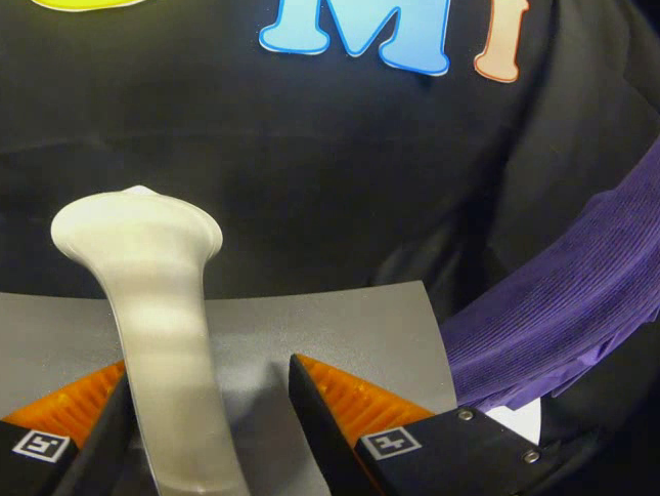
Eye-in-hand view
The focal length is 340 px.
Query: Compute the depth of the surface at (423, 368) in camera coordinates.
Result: 200 mm.
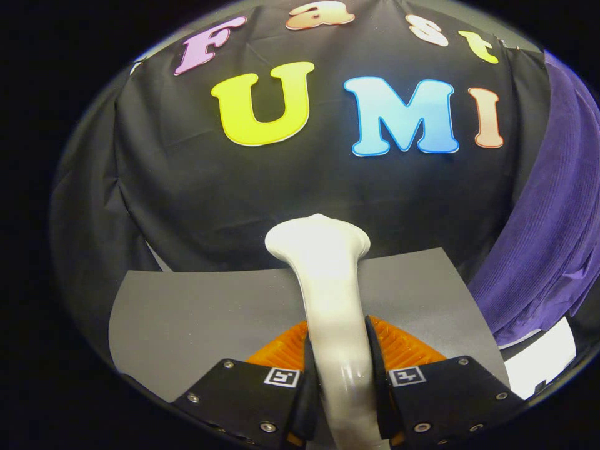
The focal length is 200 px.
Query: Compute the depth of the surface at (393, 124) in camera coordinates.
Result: 484 mm.
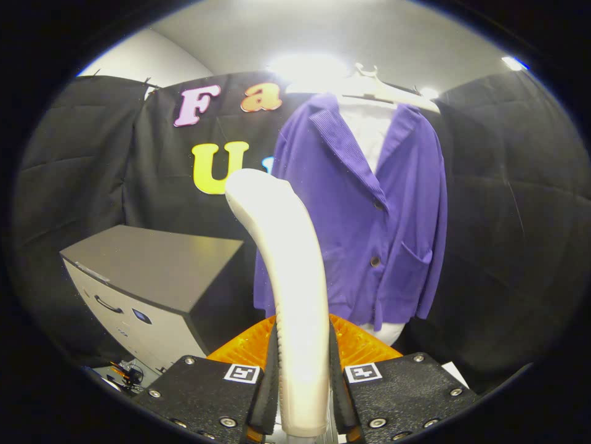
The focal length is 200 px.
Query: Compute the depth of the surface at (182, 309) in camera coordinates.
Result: 272 mm.
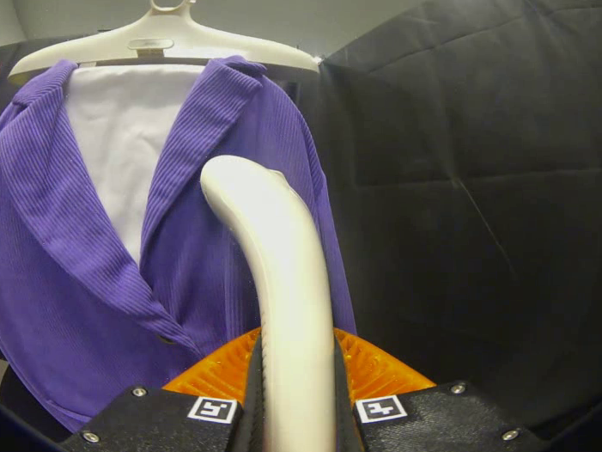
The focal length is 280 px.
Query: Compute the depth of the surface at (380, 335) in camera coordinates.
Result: 706 mm.
